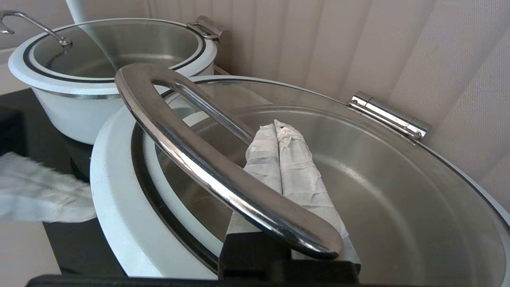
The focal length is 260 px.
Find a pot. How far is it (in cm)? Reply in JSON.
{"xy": [68, 67], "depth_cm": 48.9}
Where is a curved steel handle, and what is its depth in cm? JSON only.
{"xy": [64, 42], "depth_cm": 48.8}
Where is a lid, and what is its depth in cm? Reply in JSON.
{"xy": [119, 42], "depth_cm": 58.5}
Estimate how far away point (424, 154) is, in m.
0.30
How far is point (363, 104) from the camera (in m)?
0.37
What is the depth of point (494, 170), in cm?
32.1
